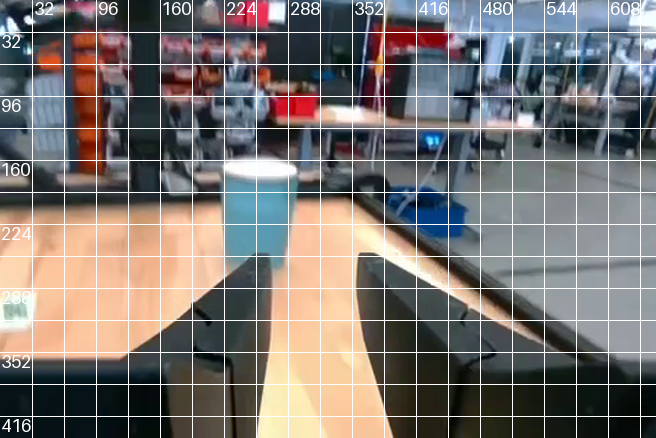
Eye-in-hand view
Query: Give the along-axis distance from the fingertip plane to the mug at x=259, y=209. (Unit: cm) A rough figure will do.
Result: about 36 cm
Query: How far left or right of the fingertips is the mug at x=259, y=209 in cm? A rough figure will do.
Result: 2 cm to the left
